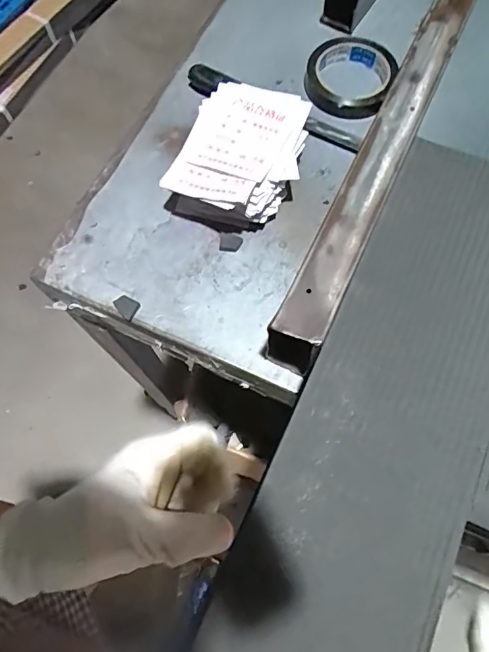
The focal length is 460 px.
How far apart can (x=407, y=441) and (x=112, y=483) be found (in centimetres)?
19.7

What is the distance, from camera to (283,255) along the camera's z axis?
17.49 inches

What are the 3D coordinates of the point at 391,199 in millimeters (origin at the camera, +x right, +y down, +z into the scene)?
(121, -104, 379)

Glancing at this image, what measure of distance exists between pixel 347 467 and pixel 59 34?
5.302 feet

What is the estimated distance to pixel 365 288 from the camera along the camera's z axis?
35.7cm

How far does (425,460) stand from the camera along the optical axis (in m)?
0.315

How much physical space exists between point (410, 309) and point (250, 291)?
0.146 meters

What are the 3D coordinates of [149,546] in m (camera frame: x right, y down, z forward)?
(-0.051, 0.119, 0.247)

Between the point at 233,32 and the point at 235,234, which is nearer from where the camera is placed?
the point at 235,234

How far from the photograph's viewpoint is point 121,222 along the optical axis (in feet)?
1.494

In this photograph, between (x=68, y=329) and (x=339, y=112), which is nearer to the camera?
(x=339, y=112)

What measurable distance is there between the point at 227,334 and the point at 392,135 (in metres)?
0.224

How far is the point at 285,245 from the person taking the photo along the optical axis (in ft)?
1.471

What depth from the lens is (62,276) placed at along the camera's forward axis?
17.10 inches

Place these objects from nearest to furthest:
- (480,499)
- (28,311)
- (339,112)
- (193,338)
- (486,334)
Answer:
(480,499), (486,334), (193,338), (339,112), (28,311)

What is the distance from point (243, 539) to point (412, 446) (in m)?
0.131

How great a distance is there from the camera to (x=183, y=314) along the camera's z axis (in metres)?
0.422

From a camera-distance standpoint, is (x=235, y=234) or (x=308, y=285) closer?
(x=308, y=285)

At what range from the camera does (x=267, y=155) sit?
0.432 m

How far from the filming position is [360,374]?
33.7 centimetres

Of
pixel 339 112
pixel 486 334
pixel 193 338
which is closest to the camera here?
pixel 486 334

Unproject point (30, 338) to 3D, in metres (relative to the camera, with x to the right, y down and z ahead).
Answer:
(-0.621, 0.035, 1.335)

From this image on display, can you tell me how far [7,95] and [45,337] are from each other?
72.0 cm
